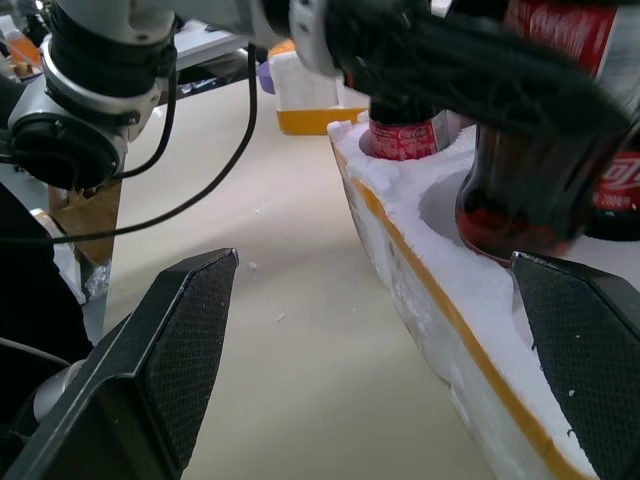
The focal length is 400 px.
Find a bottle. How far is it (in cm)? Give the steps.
Position in the image: (407, 129)
Endpoints: (369, 128), (447, 132)
Size in the image = √((447 − 369)² + (132 − 128)²) = 78 px
Real size ≈ 4.8 cm
Depth = focal length × real size ÷ size in the image = 400 × 4.8 ÷ 78 = 24.6 cm
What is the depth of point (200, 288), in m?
0.078
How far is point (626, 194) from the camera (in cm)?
18.0
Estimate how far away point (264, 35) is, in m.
0.167
